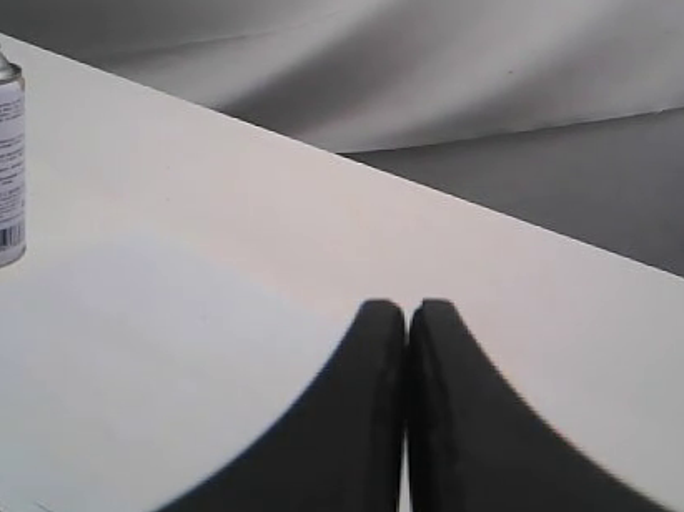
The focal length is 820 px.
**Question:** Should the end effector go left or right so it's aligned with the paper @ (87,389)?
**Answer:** left

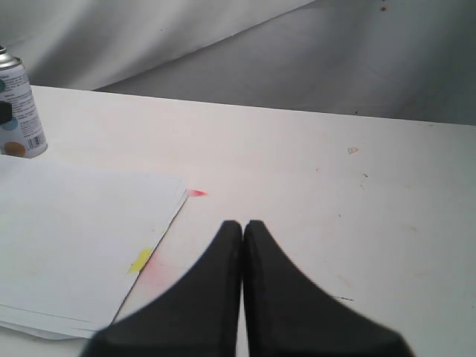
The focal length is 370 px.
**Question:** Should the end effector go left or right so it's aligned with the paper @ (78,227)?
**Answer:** left

